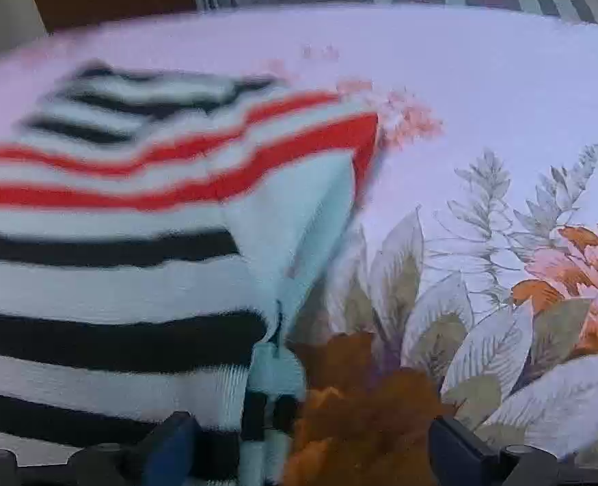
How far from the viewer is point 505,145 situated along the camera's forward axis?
265 mm

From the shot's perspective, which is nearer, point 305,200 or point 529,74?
point 305,200

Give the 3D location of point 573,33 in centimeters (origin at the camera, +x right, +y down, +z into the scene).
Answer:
(23.2, -18.9, 36.9)

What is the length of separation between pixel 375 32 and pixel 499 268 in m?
0.282

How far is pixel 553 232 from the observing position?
21.3 cm

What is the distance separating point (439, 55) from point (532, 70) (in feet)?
0.232

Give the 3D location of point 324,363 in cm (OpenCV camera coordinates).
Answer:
(1.0, 4.6, 18.9)

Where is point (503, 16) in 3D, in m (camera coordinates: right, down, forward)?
(0.182, -0.212, 0.407)

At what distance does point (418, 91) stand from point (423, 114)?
0.031m

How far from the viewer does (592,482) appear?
6.8cm

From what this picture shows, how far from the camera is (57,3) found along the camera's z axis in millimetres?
2114

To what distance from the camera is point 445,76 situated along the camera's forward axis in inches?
13.02

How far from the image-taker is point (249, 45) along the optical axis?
43.7 centimetres

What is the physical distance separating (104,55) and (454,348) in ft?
1.661

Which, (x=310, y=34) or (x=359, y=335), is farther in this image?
(x=310, y=34)

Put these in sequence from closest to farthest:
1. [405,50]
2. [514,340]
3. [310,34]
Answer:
1. [514,340]
2. [405,50]
3. [310,34]

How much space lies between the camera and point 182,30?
1.705 ft

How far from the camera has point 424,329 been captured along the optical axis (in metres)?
0.189

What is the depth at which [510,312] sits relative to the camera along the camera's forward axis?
18.7 cm

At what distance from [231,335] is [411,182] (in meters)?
0.133

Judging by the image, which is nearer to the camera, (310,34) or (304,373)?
(304,373)

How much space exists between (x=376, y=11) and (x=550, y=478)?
1.517ft

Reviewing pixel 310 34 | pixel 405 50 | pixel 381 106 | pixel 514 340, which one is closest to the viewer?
pixel 514 340
